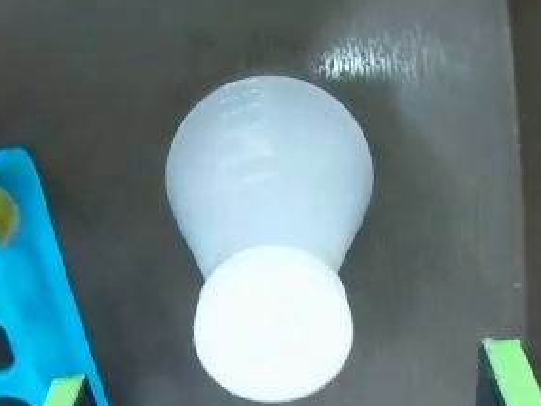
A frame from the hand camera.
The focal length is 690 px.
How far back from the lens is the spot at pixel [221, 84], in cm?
The depth is 27.9 cm.

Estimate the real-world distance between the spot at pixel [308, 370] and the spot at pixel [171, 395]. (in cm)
Close to 18.9 cm.

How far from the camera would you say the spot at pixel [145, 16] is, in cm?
I'd say 26.9 cm.

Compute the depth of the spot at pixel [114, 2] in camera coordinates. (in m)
Approximately 0.267 m.

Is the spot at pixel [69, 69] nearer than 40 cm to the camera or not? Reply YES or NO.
YES

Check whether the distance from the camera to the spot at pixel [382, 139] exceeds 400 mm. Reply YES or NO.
NO

